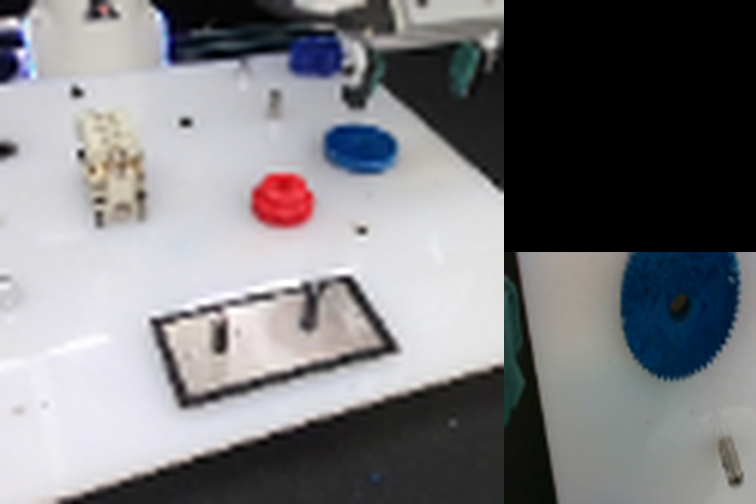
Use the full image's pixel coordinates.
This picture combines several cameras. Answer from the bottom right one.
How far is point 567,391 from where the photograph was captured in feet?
0.99

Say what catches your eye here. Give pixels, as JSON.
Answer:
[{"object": "round blue disc", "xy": [680, 315]}]

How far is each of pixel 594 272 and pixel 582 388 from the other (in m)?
0.15

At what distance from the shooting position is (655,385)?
28.9 centimetres

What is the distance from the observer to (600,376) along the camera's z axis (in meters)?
0.29

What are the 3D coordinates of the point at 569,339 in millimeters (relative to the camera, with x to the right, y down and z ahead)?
(-74, -47, 279)

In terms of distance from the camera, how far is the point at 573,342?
0.918ft

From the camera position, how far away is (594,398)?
0.30 metres

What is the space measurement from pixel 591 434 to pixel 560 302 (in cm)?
18.6

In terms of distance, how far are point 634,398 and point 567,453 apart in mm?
145

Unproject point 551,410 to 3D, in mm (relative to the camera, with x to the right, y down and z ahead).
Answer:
(-110, 45, 316)

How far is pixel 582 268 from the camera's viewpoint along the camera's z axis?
24.7 centimetres

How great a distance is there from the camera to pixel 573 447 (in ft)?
1.11

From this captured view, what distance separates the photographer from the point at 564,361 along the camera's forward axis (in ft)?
0.94

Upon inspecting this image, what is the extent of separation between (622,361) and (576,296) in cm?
9.5
